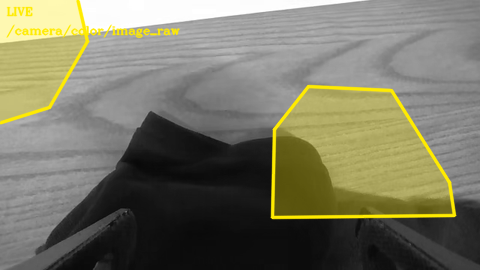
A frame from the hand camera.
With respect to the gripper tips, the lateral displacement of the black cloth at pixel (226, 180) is 11 mm left.
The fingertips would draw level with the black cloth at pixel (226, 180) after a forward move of 71 mm.
